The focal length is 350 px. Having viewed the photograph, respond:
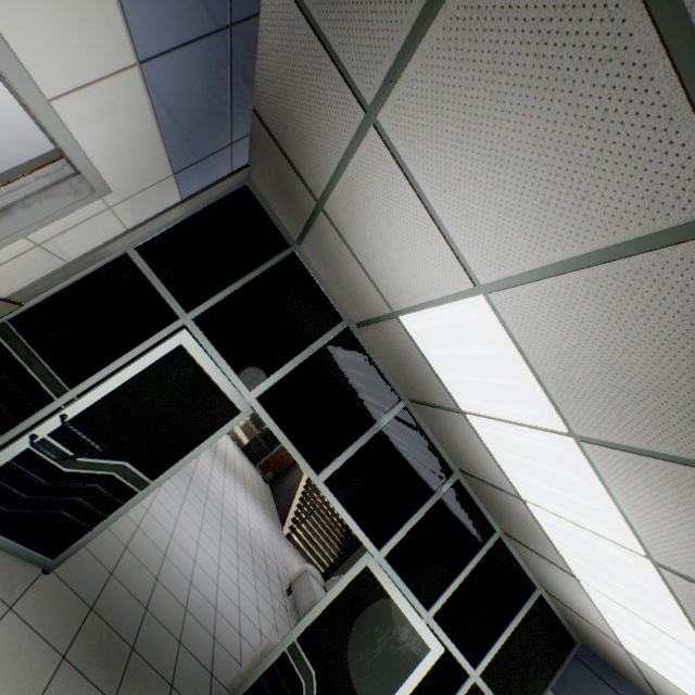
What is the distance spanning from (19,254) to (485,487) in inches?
170

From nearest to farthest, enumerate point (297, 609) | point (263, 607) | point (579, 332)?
point (579, 332), point (263, 607), point (297, 609)

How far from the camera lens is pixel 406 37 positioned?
1.27m

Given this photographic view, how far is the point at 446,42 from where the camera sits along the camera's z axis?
1.17 metres

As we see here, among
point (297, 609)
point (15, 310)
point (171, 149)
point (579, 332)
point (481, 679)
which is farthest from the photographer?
point (297, 609)

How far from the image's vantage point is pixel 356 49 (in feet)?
4.81

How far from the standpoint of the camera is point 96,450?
2.68m

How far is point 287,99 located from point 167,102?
664mm

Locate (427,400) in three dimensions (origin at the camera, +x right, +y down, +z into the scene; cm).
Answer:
(77, 51, 335)

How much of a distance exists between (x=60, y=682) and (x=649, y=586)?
394cm

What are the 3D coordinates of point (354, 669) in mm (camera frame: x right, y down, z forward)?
(64, 2908, 3139)

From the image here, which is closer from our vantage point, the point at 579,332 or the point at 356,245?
the point at 579,332

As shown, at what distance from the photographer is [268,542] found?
897cm

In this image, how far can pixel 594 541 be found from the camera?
8.27ft

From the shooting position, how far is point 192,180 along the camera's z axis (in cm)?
280

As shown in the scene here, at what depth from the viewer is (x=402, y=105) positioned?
1.46 m

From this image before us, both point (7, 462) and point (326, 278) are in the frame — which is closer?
point (7, 462)

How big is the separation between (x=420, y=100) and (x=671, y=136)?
33.6 inches

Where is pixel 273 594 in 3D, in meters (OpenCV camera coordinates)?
(-1.43, 4.74, 6.67)

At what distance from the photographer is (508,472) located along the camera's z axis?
294 cm

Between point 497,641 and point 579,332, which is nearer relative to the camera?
point 579,332

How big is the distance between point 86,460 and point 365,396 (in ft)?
7.98

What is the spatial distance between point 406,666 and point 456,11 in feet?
14.4
